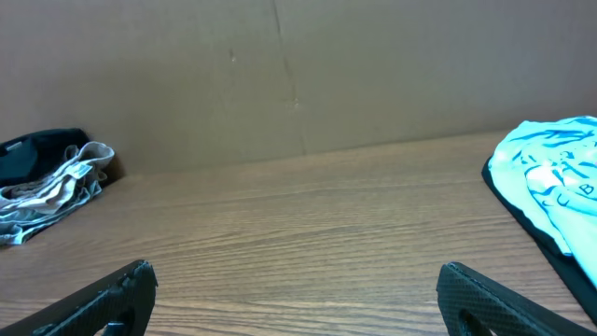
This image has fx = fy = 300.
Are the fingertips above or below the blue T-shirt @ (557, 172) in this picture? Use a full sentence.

The fingertips appear below the blue T-shirt @ (557, 172) in the picture.

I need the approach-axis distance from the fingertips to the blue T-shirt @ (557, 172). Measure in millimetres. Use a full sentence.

To be level with the blue T-shirt @ (557, 172), the gripper must still advance 270 millimetres.

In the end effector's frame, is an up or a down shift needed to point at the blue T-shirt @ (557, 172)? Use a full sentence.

In gripper coordinates, pointing straight at the blue T-shirt @ (557, 172) requires the gripper to move down.

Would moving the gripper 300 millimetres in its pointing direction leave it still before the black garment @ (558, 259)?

nope

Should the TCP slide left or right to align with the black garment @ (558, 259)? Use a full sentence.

For alignment with the black garment @ (558, 259), the direction of travel is right.

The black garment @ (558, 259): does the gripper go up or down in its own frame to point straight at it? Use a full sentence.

In the gripper frame, pointing straight at the black garment @ (558, 259) requires the gripper to move down.

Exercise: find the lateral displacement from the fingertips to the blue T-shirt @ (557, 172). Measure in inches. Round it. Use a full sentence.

To be in line with the blue T-shirt @ (557, 172), the fingertips should slide 13 inches to the right.

